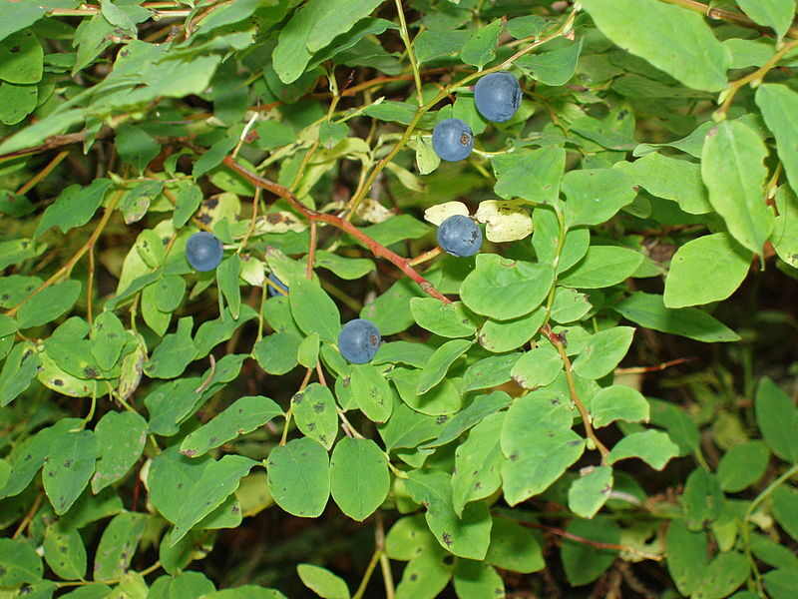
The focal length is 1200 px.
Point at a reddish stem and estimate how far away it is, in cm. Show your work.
Location: (341, 226)
Endpoints: (225, 158), (451, 301)
Size in pixels = sqrt((451 - 225)**2 + (301 - 158)**2) = 267 px
Physical size ~ 5.3 cm
Depth = focal length * physical size / size in pixels = 1200 * 5.3 / 267 = 23.8 cm
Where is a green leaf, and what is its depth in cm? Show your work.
Location: (738, 182)
Endpoints: (724, 121), (754, 253)
Size in pixels = sqrt((754 - 724)**2 + (253 - 121)**2) = 135 px
Physical size ~ 2.0 cm
Depth = focal length * physical size / size in pixels = 1200 * 2.0 / 135 = 17.8 cm
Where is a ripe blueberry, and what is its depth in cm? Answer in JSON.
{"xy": [497, 96], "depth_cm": 21.9}
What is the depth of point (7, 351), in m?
0.242
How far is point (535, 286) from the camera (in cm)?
19.8
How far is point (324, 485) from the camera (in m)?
0.213
